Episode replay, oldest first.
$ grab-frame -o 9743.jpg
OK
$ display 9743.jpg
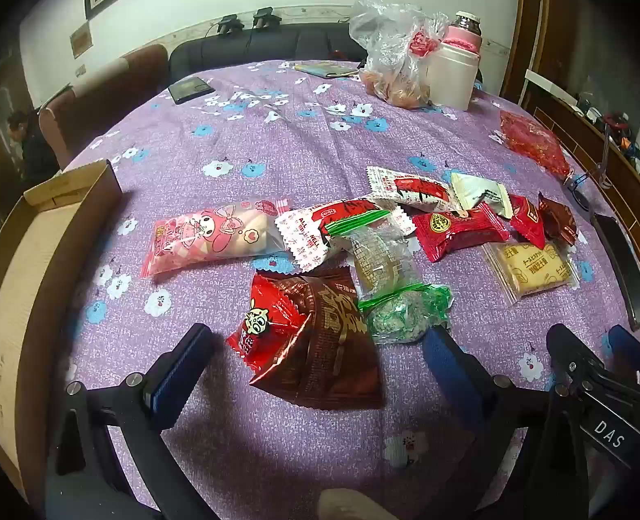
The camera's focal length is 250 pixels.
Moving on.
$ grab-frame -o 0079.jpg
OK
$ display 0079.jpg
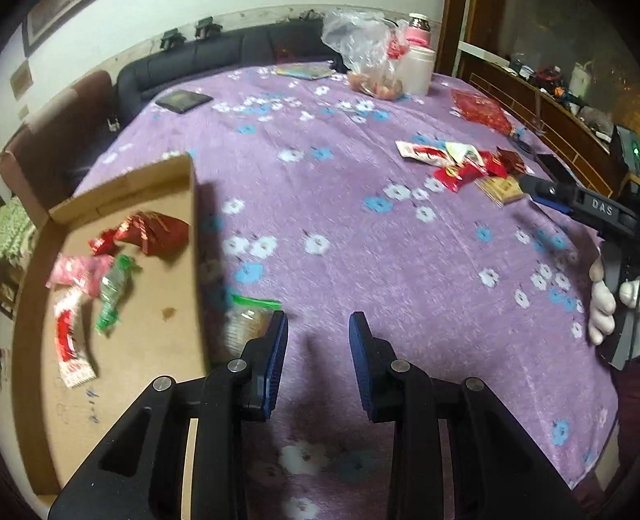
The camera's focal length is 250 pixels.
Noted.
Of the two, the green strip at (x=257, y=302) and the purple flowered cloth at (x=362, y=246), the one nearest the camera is the green strip.
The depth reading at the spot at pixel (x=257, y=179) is 0.233 m.
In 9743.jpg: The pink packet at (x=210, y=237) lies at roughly 0.126 m from the camera.
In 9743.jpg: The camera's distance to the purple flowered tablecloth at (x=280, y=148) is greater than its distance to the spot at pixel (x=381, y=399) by 0.106 m.
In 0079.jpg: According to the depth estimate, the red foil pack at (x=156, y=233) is 0.162 m from the camera.
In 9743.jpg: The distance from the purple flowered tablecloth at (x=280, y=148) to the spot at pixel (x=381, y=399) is 0.199 m.
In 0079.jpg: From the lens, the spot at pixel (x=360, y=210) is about 0.211 m away.
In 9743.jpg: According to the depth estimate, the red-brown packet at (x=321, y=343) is 0.084 m from the camera.
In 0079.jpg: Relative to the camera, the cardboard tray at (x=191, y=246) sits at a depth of 0.145 m.
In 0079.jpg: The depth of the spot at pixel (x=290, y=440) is 0.114 m.
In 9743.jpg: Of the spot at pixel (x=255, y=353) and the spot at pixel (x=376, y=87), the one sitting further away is the spot at pixel (x=376, y=87).
